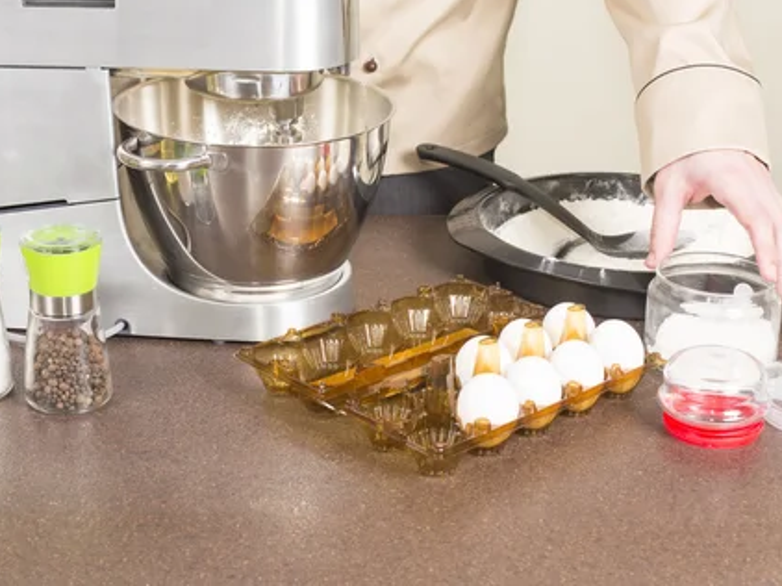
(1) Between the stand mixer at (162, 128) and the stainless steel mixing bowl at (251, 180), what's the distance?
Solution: I'd say 0.5 ft.
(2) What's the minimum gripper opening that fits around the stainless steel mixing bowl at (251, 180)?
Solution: It's about 0.7 ft across.
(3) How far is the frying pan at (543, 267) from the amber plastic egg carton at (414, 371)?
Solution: About 0.6 ft apart.
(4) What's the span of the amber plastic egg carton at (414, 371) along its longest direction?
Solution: Somewhere around 1.0 ft.
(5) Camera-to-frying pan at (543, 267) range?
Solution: 6.2 ft from the camera.
